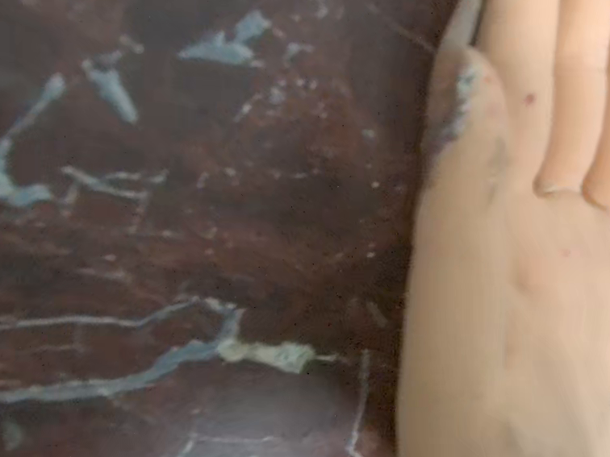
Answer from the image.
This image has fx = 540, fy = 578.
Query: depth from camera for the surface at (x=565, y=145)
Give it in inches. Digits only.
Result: 4.4
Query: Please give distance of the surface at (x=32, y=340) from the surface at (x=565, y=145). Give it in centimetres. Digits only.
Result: 10.7
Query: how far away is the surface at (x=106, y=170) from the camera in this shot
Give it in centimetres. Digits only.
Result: 9.9
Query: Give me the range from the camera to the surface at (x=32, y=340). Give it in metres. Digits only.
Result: 0.096
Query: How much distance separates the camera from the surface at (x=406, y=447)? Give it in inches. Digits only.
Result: 3.6
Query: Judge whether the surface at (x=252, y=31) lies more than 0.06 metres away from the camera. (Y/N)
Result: Y.
